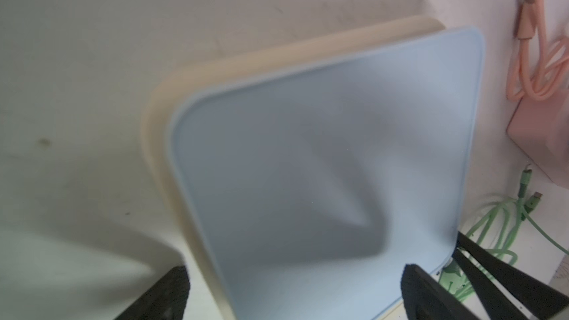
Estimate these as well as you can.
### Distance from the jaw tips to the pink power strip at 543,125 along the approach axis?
Looking down the gripper's axis, the fingertips are behind the pink power strip at 543,125 by 11 cm.

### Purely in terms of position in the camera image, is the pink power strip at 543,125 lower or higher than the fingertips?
In the camera image, the pink power strip at 543,125 appears higher than the fingertips.

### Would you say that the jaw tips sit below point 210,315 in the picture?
No.

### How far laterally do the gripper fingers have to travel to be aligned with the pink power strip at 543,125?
Seen from the wrist camera, the pink power strip at 543,125 is offset from the fingertips by 20 cm to the right.

